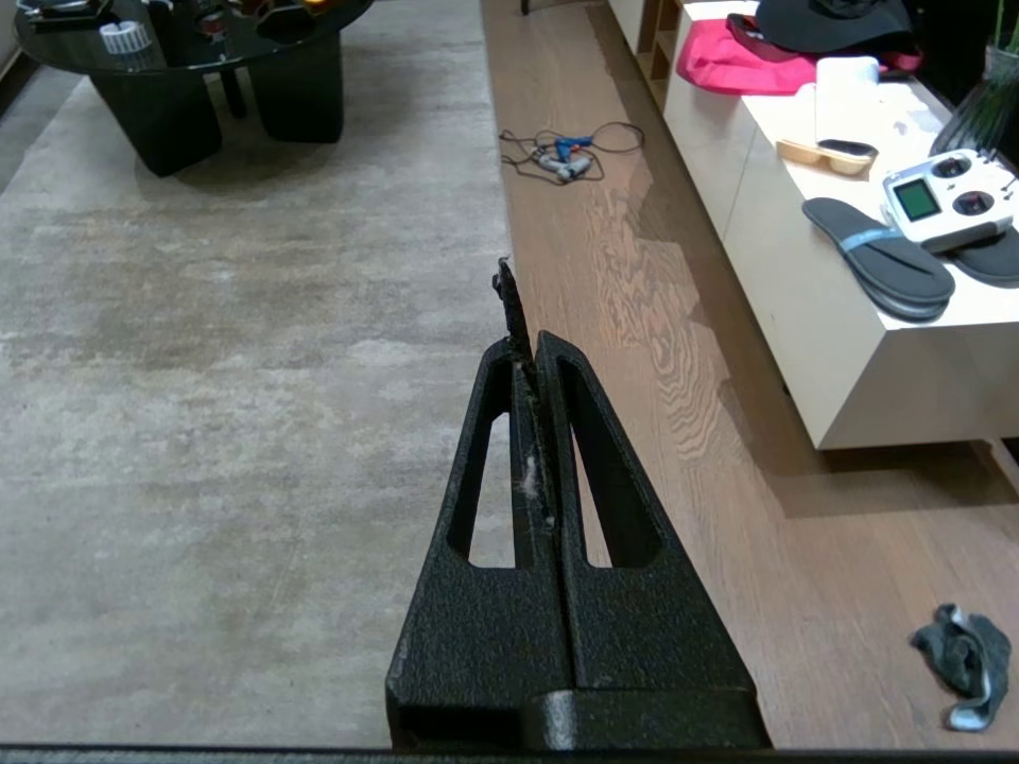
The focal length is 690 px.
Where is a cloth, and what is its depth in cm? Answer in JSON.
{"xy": [966, 663], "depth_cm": 99.4}
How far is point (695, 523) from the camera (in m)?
1.197
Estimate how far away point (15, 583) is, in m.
1.162
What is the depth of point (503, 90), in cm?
221.1
